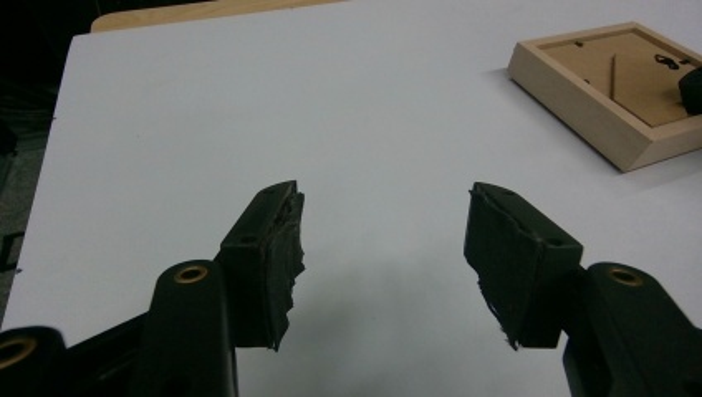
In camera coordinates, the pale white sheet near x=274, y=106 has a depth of 0.261 m.
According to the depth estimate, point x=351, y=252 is 0.183 m from the camera.
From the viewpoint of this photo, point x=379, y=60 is 0.307 m away.
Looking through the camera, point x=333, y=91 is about 0.275 m away.
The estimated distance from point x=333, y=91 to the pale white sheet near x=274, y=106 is 0.047 m.
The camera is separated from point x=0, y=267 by 0.900 m.
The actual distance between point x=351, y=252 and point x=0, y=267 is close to 1.146 m.
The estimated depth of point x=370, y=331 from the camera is 0.157 m.
